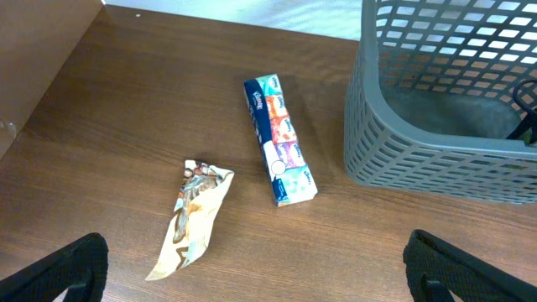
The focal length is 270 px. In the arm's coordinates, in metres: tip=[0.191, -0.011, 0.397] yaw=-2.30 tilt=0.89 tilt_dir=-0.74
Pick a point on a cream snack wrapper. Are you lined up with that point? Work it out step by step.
Cream snack wrapper: at (205, 179)
Going straight down, the gripper lands at: (263, 272)
Gap right in the picture ≈ -0.105 m
Gap up in the picture ≈ 0.148 m
Picture right, in the arm's axes = (cos(yaw), sin(yaw)) = (cos(-2.30), sin(-2.30)) = (-0.666, -0.746)
Picture up, in the arm's axes = (-sin(yaw), cos(yaw)) = (0.746, -0.666)
Move = gap right × picture right + gap up × picture up = -0.105 × (-0.666, -0.746) + 0.148 × (0.746, -0.666) = (0.180, -0.020) m
Target = tip + move = (0.191, -0.011) + (0.180, -0.020) = (0.371, -0.031) m
Distance to move = √(0.180² + (-0.020)²) = 0.181 m
Lined up (within 0.02 m)? 0.181 ≥ 0.02, so no
